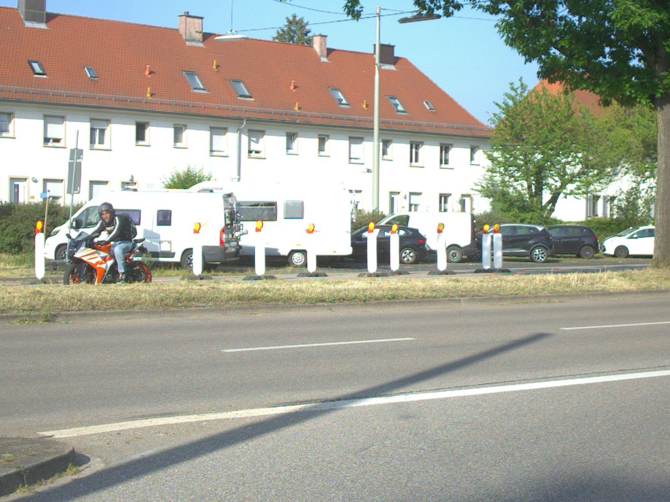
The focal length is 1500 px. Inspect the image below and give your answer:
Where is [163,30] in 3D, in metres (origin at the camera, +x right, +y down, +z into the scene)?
(-8.80, -11.22, 76.41)

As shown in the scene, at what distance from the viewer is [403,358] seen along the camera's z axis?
53.0ft

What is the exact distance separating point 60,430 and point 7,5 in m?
62.6

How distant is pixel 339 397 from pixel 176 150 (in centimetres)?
6026

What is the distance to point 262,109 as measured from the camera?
75.9 meters

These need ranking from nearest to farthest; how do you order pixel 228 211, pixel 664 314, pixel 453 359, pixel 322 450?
pixel 322 450 < pixel 453 359 < pixel 664 314 < pixel 228 211

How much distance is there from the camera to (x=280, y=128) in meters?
76.8

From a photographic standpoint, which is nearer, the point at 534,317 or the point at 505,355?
the point at 505,355

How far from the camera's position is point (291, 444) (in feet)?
33.2

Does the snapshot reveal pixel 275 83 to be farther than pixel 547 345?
Yes

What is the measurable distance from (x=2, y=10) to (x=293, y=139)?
53.6 ft

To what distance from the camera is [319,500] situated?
8.25m

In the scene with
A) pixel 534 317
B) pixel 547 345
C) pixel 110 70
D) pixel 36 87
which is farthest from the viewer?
pixel 110 70

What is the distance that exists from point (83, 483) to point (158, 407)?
336 cm

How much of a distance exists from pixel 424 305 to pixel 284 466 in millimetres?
14301

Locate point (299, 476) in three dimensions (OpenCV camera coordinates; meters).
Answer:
(-0.21, 1.35, 9.00)

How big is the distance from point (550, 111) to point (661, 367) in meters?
56.5

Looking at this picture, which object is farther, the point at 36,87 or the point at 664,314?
the point at 36,87

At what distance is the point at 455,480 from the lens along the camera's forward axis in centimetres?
892

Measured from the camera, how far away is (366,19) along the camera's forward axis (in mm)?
33682

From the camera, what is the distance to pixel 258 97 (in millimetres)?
76833

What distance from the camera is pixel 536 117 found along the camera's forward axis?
6895cm

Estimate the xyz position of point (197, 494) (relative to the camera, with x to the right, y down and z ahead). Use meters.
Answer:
(-0.75, 1.33, 8.21)
